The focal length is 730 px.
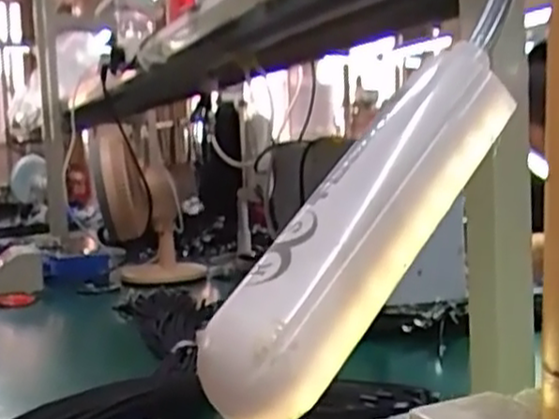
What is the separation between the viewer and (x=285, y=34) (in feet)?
4.174

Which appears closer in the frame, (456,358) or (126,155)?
(456,358)

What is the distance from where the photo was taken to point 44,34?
8.390ft

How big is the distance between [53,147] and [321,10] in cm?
190.3

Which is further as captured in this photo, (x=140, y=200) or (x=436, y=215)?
(x=140, y=200)

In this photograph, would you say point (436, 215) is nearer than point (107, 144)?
Yes

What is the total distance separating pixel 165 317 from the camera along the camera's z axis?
42.80 inches

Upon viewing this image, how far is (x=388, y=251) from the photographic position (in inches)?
4.86

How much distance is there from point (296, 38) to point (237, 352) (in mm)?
1119

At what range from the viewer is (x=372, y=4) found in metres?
0.901

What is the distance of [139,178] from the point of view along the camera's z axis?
1469 millimetres

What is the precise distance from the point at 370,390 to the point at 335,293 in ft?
1.859

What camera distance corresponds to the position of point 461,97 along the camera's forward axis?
0.475 ft

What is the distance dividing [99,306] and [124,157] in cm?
31.2

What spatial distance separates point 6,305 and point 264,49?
69.3cm

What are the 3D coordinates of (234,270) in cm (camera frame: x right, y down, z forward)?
(-9.7, 13.0, 156.2)

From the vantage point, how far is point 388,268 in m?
0.122

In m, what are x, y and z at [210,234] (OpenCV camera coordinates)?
(-0.192, 0.071, 2.047)

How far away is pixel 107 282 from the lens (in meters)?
1.552

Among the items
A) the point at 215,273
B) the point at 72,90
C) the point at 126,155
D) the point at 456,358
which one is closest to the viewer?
the point at 456,358

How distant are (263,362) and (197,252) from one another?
1879mm

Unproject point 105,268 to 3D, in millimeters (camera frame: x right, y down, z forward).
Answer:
(-372, 126, 1574)

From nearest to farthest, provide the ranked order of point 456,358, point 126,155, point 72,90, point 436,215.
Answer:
point 436,215 → point 456,358 → point 126,155 → point 72,90
